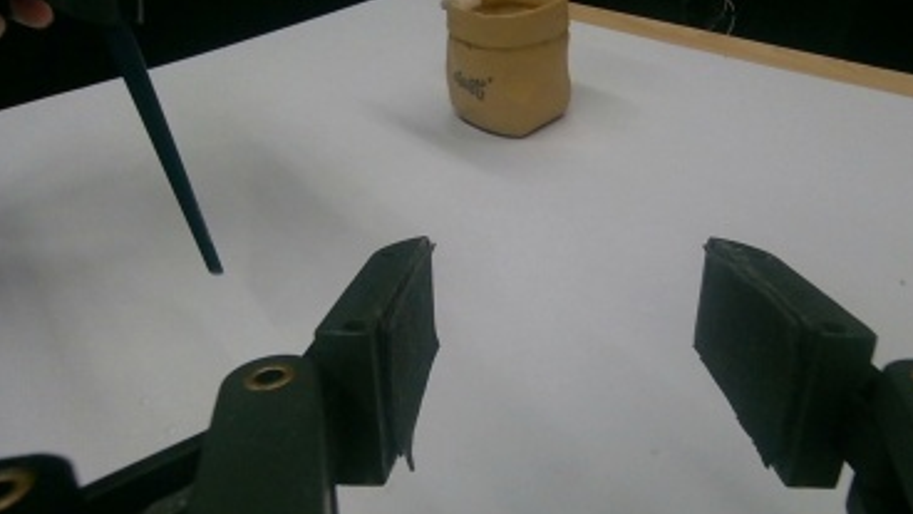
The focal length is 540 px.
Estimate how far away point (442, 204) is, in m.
0.30
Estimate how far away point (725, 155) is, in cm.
31.7
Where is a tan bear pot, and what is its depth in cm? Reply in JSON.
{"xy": [507, 36], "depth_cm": 30.6}
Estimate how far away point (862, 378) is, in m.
0.07
